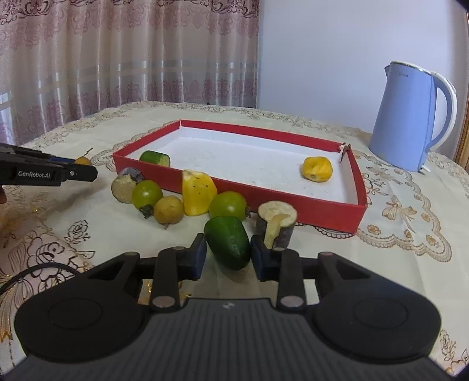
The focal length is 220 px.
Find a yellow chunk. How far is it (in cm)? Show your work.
Location: (199, 192)
Edge pixels: (181, 192), (217, 192)
Apparent span = 217 − 181 = 36 px
True span ≈ 3.5 cm
Distance from the camera = focal length × true span / apparent span = 220 × 3.5 / 36 = 21.4 cm
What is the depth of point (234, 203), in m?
0.20
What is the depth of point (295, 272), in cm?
7.3
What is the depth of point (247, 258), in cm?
12.8
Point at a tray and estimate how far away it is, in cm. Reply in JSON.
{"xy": [322, 206], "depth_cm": 19.1}
